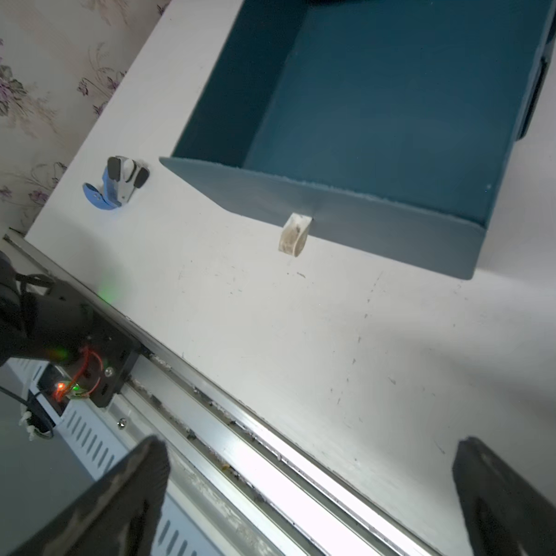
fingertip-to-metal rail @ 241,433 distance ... 7 inches
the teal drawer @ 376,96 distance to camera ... 8 inches
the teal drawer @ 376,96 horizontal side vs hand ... Right
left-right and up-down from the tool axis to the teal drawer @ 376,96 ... Right by 2 inches / up by 4 inches
